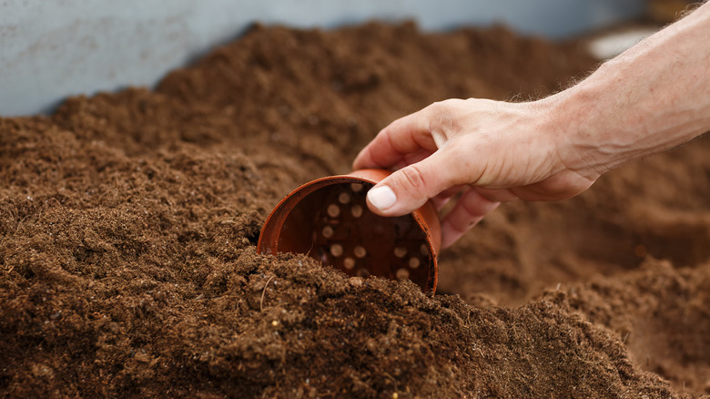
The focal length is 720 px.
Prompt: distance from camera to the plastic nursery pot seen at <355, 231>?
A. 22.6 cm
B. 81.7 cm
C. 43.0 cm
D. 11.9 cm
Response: C

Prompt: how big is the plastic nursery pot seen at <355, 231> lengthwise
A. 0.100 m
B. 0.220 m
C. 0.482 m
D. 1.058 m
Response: A

